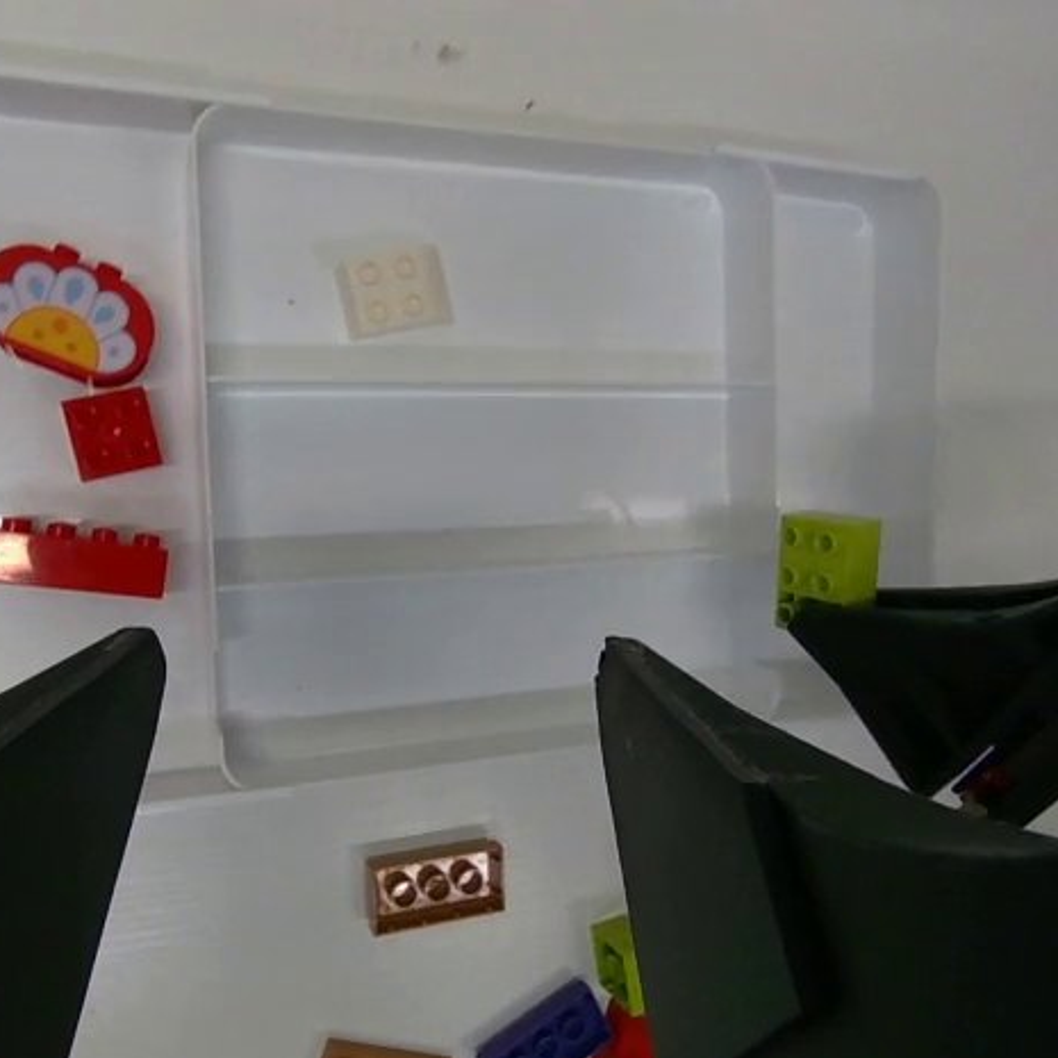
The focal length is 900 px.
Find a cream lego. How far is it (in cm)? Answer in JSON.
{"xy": [394, 290], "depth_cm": 39.0}
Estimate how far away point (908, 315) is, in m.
0.457
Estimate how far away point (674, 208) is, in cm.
43.2
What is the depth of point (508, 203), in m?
0.405
